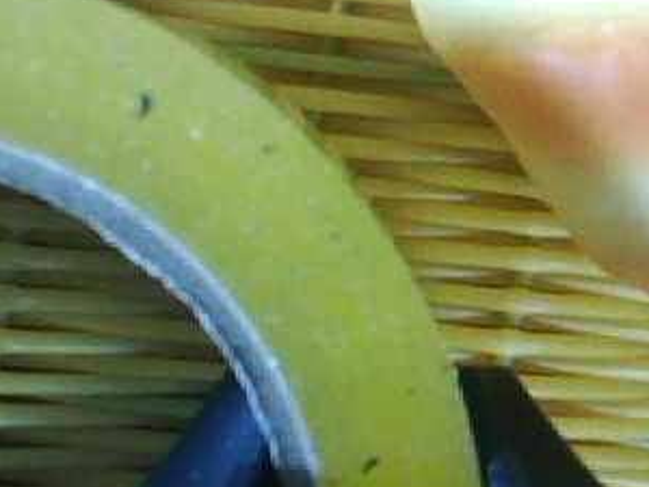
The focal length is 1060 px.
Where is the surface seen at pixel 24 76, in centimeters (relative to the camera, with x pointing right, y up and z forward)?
(-2.3, 1.3, 8.1)

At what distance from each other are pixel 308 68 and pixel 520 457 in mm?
67

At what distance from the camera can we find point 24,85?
0.267ft

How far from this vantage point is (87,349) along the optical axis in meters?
0.142

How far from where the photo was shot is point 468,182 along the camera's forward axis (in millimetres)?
143

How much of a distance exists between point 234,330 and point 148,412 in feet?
0.206

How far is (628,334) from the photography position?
0.480ft

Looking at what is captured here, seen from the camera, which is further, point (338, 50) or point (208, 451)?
point (338, 50)

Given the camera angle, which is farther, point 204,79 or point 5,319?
point 5,319

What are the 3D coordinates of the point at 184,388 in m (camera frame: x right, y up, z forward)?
(-0.018, -0.019, 0.144)

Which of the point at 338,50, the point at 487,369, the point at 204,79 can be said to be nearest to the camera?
the point at 204,79

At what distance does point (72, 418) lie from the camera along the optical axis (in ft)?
0.471

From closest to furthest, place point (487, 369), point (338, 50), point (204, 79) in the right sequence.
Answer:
point (204, 79)
point (487, 369)
point (338, 50)

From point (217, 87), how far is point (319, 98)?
0.189 feet

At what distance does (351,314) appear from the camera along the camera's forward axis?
8.6cm

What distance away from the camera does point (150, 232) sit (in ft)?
0.275

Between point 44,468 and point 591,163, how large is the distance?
8.2cm

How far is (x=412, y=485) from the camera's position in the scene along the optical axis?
0.087 m

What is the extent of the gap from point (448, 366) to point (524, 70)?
0.122 feet

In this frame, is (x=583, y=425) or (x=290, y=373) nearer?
(x=290, y=373)

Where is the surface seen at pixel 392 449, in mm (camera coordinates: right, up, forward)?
(6, -17, 87)

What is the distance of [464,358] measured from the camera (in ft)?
0.481
